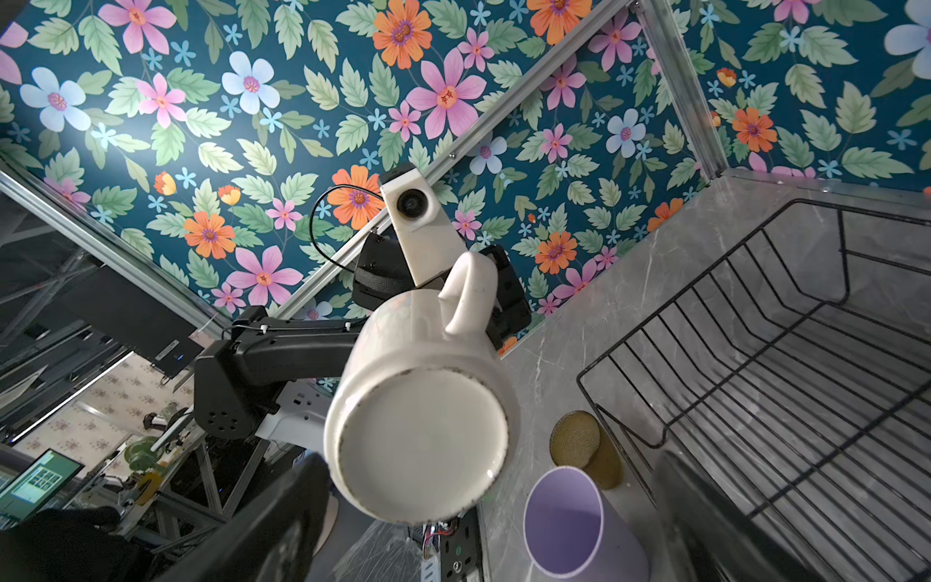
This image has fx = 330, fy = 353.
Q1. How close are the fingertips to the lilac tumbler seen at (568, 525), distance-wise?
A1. approximately 33.8 cm

